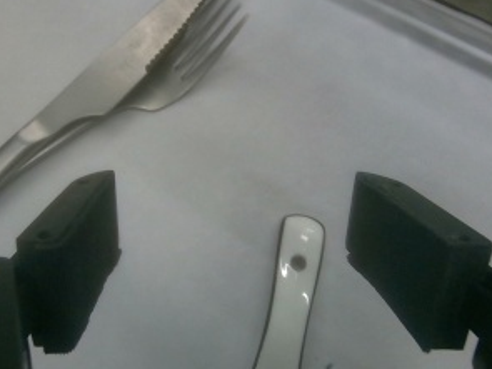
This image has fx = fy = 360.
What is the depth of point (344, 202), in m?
0.150
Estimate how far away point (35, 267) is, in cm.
6.4
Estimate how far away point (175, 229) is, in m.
0.153
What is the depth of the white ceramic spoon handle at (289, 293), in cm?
13.8
